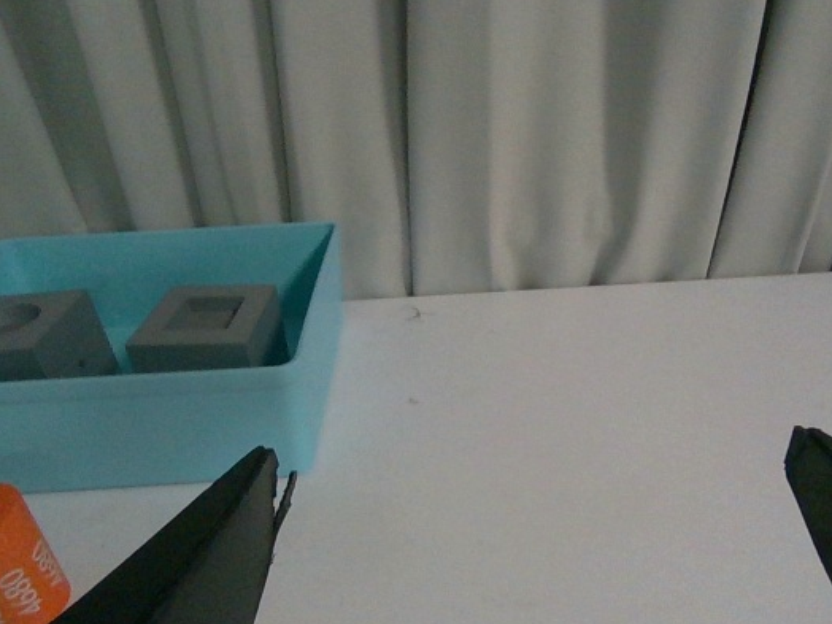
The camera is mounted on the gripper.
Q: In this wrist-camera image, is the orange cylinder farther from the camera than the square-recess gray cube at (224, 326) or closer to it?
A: Closer
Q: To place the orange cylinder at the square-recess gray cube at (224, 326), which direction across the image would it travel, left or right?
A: Right
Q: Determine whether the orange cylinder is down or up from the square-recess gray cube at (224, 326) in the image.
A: Down
